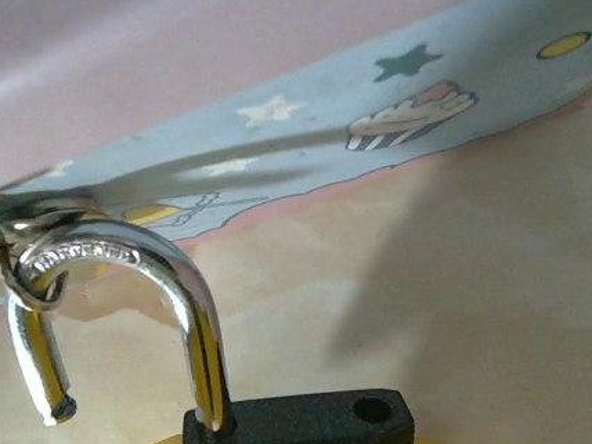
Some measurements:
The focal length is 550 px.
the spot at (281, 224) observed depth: 103 millimeters.
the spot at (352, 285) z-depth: 99 millimeters.
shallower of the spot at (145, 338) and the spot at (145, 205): The spot at (145, 205).
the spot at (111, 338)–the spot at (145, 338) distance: 8 millimeters.
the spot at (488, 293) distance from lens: 93 millimeters.
